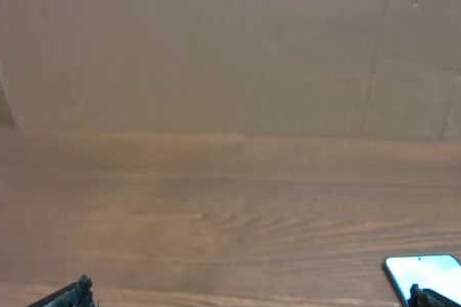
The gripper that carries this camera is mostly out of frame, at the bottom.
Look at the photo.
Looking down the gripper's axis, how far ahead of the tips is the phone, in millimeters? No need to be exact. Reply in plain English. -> 181 mm more.
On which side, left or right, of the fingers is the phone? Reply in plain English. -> Right, judging by the image.
